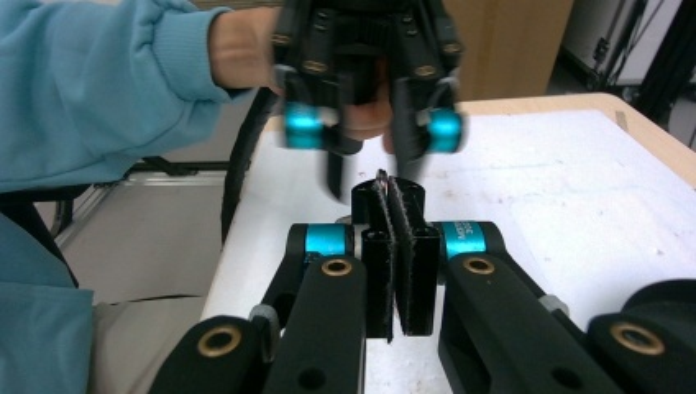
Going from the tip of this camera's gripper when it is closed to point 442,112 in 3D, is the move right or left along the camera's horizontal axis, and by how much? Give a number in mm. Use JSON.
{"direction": "right", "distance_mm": 28}

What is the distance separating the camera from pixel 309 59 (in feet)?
0.463

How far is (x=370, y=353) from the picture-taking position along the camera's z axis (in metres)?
0.272

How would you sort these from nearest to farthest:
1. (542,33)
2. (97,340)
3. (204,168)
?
1. (97,340)
2. (204,168)
3. (542,33)

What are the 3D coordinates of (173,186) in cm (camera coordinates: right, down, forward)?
(-70.8, -4.1, 144.6)

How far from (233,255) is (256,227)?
0.137 ft

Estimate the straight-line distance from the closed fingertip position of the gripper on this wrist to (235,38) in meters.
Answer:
0.207

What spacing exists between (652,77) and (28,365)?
62.54 inches

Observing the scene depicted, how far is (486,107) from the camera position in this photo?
581 mm

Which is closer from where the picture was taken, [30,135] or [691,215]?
[30,135]

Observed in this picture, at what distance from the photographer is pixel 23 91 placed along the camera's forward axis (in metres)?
0.275

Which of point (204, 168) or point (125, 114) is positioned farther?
point (204, 168)

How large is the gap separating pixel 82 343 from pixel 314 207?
28.8 centimetres

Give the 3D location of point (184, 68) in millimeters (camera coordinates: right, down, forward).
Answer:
(-121, -96, 264)

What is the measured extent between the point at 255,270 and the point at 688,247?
40.5 centimetres

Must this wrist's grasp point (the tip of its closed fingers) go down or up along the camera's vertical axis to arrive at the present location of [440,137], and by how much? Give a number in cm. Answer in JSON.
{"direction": "up", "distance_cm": 2.9}

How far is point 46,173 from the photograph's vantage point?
308mm

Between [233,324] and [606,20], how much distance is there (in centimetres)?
224.2

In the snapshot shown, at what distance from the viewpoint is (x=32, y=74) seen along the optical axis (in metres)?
0.274

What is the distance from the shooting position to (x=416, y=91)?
138 millimetres

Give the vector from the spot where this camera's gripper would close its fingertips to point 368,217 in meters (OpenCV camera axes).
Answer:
(-0.003, -0.001, -0.014)

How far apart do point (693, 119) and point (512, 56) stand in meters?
0.855

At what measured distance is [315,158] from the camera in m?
0.483

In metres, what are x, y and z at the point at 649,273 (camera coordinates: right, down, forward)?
(0.263, 0.067, 0.309)

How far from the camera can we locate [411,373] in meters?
0.259

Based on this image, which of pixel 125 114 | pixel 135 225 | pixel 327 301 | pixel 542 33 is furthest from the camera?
pixel 542 33

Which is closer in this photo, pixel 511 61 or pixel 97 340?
pixel 97 340
